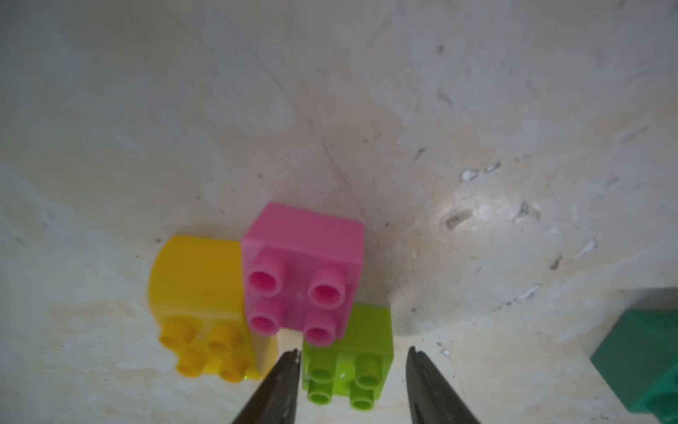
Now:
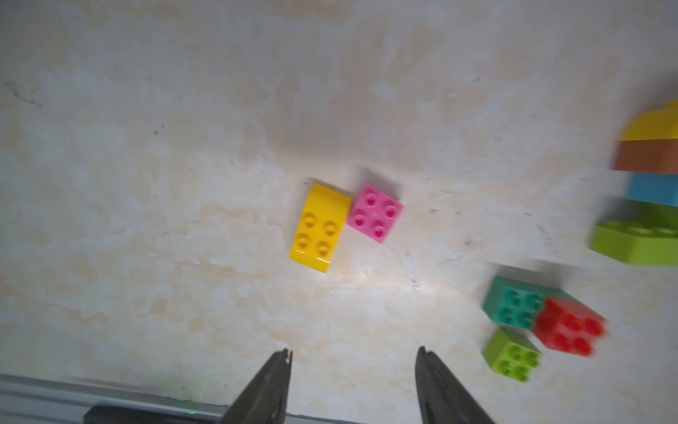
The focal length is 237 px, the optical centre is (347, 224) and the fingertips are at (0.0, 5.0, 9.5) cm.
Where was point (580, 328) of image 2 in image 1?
out of view
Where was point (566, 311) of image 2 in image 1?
out of view
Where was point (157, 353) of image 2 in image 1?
out of view
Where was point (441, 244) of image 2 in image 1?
[489, 280]
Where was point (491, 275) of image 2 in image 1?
[617, 310]
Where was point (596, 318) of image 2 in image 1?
out of view
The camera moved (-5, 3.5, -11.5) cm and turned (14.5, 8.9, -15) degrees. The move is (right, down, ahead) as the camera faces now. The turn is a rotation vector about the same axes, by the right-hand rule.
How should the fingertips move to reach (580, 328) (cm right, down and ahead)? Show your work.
Same point in image 1: out of view, so can't triangulate
Depth by eye ≈ 17.1 cm
Right of the camera ≈ 16.9 cm
Down from the camera ≈ 7.0 cm
From the fingertips = (right, down, depth) − fingertips = (16.9, 7.0, 17.1) − (0.0, 5.0, 9.5) = (16.9, 2.0, 7.6) cm
Between the fingers? no
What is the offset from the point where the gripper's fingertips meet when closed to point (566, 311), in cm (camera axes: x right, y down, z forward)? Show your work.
Same point in image 1: out of view, so can't triangulate
Depth by eye ≈ 16.9 cm
Right of the camera ≈ 15.6 cm
Down from the camera ≈ 5.8 cm
From the fingertips = (right, down, depth) − fingertips = (15.6, 5.8, 16.9) − (0.0, 5.0, 9.5) = (15.6, 0.8, 7.4) cm
Between the fingers? no
